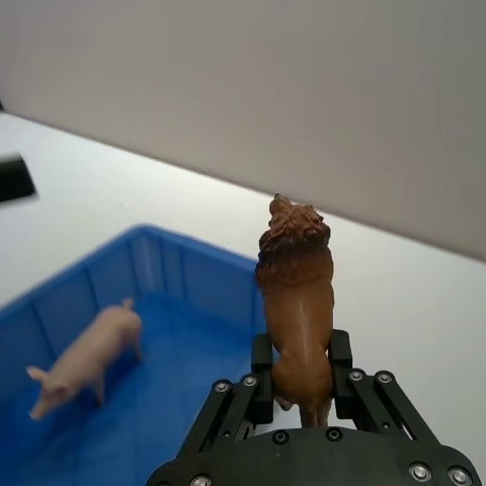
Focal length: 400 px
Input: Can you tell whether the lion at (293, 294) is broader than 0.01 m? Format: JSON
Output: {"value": true}
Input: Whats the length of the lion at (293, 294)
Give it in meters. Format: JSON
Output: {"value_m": 0.08}
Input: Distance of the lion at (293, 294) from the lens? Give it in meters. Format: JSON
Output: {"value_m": 0.16}
